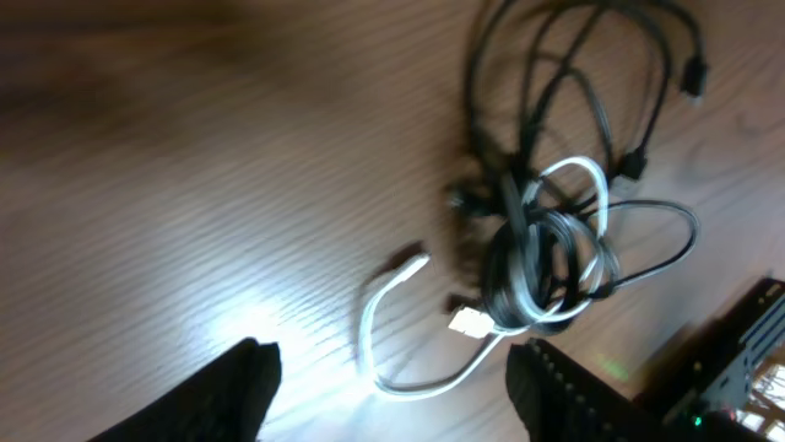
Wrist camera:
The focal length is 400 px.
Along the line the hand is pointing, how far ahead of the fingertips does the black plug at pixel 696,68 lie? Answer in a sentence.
The forward distance from the fingertips along the gripper's pointing direction to the black plug at pixel 696,68 is 23.5 cm.

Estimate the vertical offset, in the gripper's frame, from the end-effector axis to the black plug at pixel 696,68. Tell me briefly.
Shift 4.6 cm up.

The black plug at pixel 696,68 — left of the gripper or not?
no

